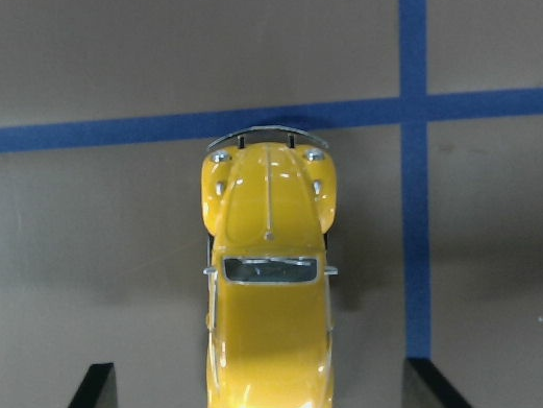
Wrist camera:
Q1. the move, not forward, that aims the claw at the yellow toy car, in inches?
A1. 0.2 inches to the right, 2.6 inches up

